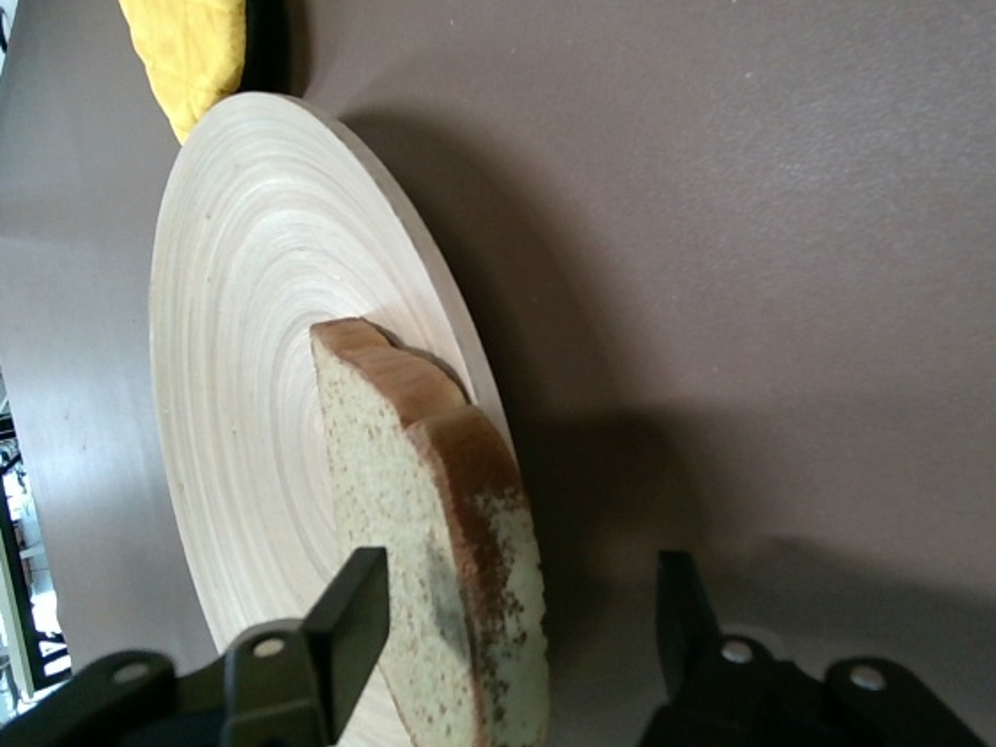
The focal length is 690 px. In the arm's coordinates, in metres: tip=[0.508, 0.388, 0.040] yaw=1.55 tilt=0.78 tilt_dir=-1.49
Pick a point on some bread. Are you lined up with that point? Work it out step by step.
Bread: pixel (434, 526)
Where the gripper would land if lowered straight down: (525, 581)
Error right in the image ≈ -0.009 m
Error up in the image ≈ 0.018 m
Image right, in the arm's axes = (cos(yaw), sin(yaw)) = (cos(1.55), sin(1.55)) = (0.021, 1.000)
Image up, in the arm's axes = (-sin(yaw), cos(yaw)) = (-1.000, 0.021)
Move = error right · image right + error up · image up = -0.009 · (0.021, 1.000) + 0.018 · (-1.000, 0.021) = (-0.018, -0.009) m
Goal = tip + move = (0.508, 0.388) + (-0.018, -0.009) = (0.490, 0.379) m
Length of the move = √((-0.018)² + (-0.009)²) = 0.02012 m
Lined up (within 0.02 m)? 0.02012 ≥ 0.02, so no
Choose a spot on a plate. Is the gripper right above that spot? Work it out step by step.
Plate: pixel (250, 346)
Where the gripper would land if lowered straight down: (525, 581)
Error right in the image ≈ -0.225 m
Error up in the image ≈ 0.022 m
Image right, in the arm's axes = (cos(yaw), sin(yaw)) = (cos(1.55), sin(1.55)) = (0.021, 1.000)
Image up, in the arm's axes = (-sin(yaw), cos(yaw)) = (-1.000, 0.021)
Move = error right · image right + error up · image up = -0.225 · (0.021, 1.000) + 0.022 · (-1.000, 0.021) = (-0.027, -0.225) m
Goal = tip + move = (0.508, 0.388) + (-0.027, -0.225) = (0.481, 0.163) m
Length of the move = √((-0.027)² + (-0.225)²) = 0.227 m
Lined up (within 0.02 m)? 0.227 ≥ 0.02, so no
